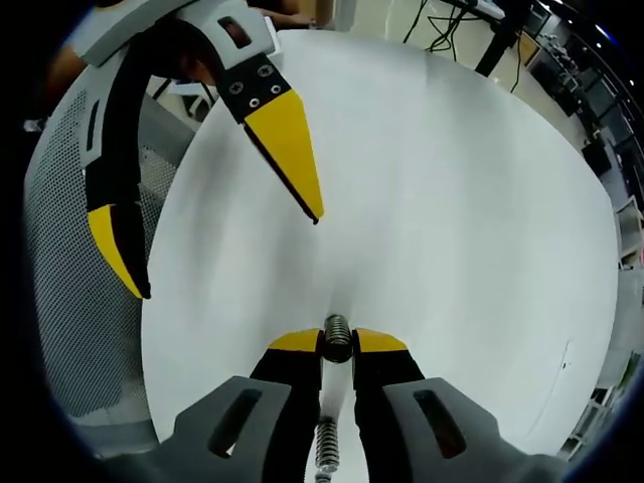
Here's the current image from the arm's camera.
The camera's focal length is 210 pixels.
measured depth of point (311,163) = 7.8 cm
estimated 3D distance, point (316,253) to point (263,280) = 4.4 cm
point (343,138) vs point (263,280) nearer = Point (263,280)
point (377,220) camera depth = 16.0 cm
